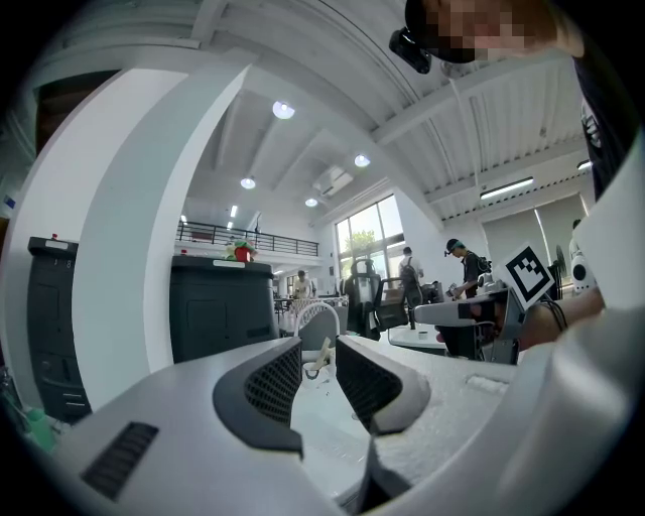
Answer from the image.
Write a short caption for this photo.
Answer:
A fisheye view past a gripper's open jaws shows a bright, high-ceilinged workspace with several people in it.
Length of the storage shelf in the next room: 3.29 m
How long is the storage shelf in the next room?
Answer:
3.29 m
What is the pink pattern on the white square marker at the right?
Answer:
The pattern on the marker is black, not pink, and looks like a block-style code.
what's the real distance the point located at x=320, y=356 to the spot at pixel x=228, y=156
I need it in meters. Just the number.
Answer:
6.35
Given the spot at pixel x=353, y=222 and the spot at pixel x=228, y=156, return the one farther from the camera.
Answer:
spot at pixel x=353, y=222
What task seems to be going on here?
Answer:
Possibly recording gripper handling data
How far off is the point located at x=320, y=356 from whoever took this picture, in meters? Just the number.
Answer:
0.56
